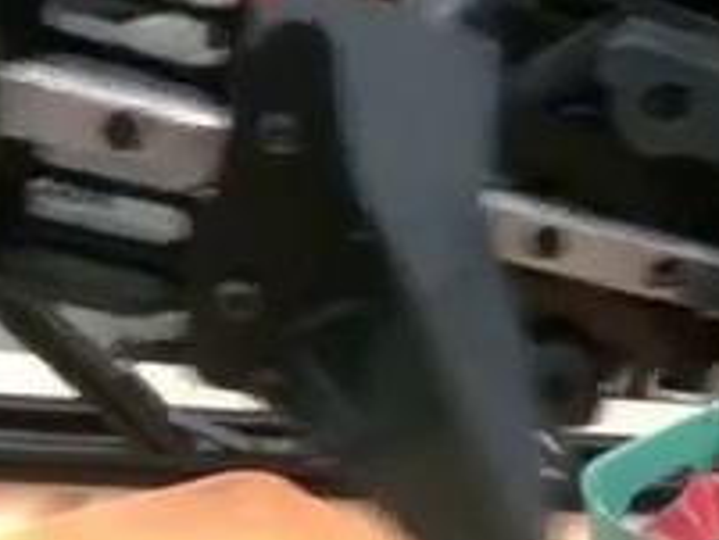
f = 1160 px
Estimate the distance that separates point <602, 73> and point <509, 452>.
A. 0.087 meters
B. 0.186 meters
A
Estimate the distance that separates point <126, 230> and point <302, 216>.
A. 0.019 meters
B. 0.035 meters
B
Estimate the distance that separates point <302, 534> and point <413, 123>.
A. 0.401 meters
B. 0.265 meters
A
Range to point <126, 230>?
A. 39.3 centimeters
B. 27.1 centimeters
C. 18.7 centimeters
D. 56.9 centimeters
C
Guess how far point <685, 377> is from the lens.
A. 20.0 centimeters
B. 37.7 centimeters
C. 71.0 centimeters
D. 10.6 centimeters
A
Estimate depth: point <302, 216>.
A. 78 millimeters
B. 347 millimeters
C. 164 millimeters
C
